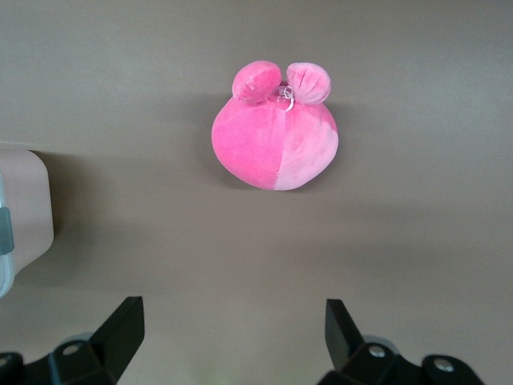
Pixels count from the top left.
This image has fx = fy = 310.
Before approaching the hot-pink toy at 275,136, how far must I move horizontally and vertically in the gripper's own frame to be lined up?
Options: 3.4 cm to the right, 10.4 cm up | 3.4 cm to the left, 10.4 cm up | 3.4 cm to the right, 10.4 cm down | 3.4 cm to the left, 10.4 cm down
3.4 cm to the right, 10.4 cm up
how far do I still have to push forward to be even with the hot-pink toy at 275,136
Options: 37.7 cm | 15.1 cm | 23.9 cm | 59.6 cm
23.9 cm
